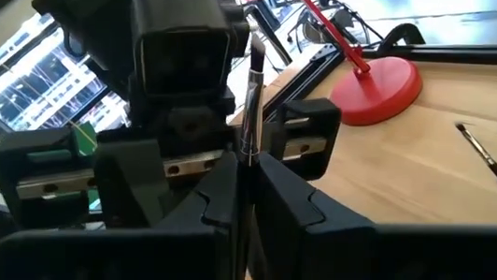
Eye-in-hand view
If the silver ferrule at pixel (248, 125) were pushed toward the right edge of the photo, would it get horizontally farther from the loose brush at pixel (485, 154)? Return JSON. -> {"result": "no"}
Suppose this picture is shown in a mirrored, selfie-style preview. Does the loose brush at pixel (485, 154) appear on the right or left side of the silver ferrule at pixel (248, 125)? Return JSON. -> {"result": "left"}
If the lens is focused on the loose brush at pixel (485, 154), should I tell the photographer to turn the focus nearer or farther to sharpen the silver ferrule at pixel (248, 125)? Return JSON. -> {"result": "nearer"}
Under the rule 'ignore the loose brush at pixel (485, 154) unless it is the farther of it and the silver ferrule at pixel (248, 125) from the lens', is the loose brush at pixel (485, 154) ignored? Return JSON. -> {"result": "no"}
